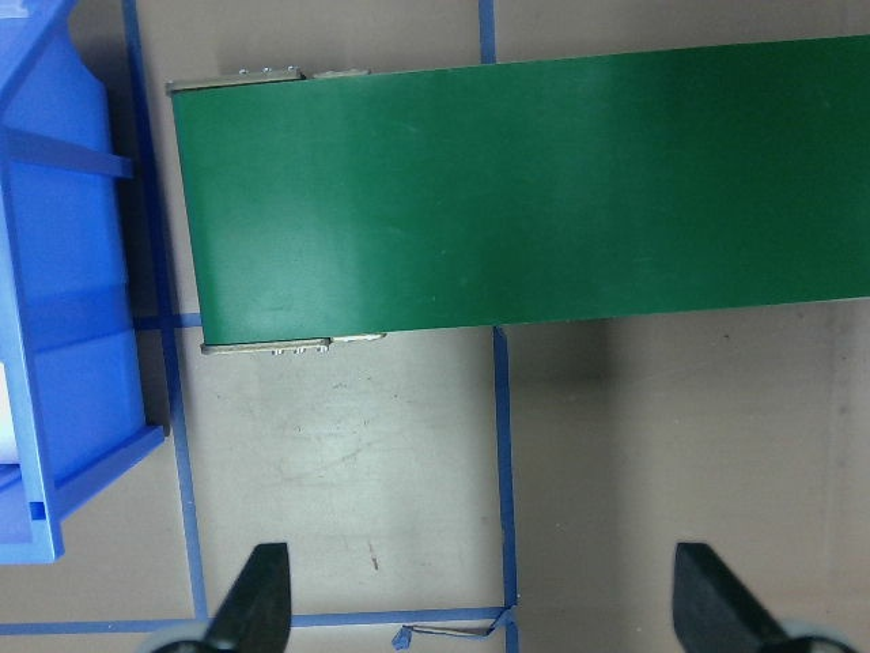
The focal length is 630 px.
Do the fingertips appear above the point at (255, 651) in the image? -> yes
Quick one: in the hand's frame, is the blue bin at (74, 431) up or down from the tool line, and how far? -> down by 0.027 meters
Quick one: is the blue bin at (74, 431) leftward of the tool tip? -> yes
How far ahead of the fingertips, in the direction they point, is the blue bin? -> 0.209 meters
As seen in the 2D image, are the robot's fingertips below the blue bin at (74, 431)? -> yes
